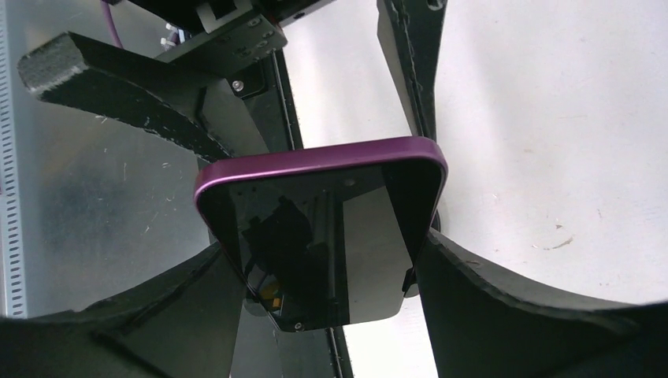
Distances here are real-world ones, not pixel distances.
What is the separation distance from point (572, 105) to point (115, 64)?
36.9cm

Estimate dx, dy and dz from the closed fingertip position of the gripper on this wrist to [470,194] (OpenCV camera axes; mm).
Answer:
(138, -15, 190)

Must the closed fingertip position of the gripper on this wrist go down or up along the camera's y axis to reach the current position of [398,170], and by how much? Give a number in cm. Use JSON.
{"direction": "up", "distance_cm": 2.3}

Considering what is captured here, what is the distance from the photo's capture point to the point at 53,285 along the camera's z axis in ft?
1.611

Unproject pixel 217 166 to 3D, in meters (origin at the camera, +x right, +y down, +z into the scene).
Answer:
(-0.031, -0.007, 0.089)

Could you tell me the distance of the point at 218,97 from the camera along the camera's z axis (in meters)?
0.157

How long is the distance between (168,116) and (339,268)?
0.085 meters

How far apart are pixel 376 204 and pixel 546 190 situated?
0.288 metres

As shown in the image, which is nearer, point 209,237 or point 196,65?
point 196,65

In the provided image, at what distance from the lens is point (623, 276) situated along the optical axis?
0.296 metres

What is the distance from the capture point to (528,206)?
32.3 centimetres

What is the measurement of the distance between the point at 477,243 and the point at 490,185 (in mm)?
59

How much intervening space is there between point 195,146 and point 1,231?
619 millimetres

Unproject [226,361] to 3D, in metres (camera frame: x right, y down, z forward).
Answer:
(-0.034, 0.054, 0.107)

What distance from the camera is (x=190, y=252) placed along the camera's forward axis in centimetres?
42.9

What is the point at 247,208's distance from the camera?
97 millimetres

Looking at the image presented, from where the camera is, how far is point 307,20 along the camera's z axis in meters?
0.414

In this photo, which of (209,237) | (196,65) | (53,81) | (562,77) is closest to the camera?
(53,81)

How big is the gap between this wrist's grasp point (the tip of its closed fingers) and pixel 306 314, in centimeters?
4.7

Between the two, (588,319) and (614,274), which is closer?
(588,319)

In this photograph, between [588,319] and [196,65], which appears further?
[196,65]

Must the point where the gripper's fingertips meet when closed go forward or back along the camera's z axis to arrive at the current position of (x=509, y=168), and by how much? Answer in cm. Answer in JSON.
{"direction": "forward", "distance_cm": 18.2}

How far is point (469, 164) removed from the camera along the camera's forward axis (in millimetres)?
342

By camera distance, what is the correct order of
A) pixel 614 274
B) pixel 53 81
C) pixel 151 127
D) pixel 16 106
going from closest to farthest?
1. pixel 53 81
2. pixel 151 127
3. pixel 614 274
4. pixel 16 106

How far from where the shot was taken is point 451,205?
1.126 feet

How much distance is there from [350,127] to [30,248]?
522 millimetres

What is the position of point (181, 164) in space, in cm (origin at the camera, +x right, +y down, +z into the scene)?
(-20.1, -3.5, 44.5)
